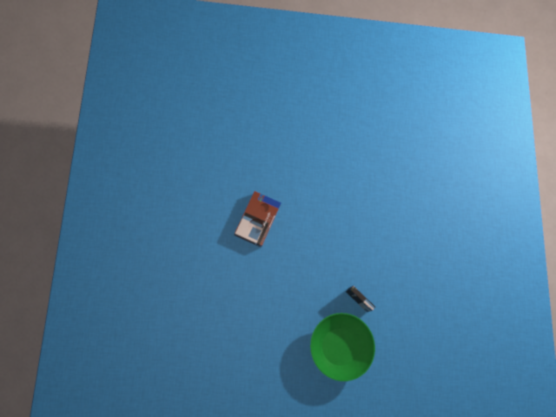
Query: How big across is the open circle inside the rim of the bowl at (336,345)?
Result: approximately 11 centimeters
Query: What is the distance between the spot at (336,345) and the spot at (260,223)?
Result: approximately 26 centimeters
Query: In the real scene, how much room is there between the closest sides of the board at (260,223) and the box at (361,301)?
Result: approximately 17 centimeters
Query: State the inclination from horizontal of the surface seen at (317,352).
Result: approximately 44°
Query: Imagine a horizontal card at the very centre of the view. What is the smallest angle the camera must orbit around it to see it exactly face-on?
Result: approximately 17°
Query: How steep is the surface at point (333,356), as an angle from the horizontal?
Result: approximately 0°
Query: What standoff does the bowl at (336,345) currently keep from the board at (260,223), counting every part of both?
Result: approximately 17 centimeters
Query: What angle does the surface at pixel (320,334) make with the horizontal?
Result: approximately 43°
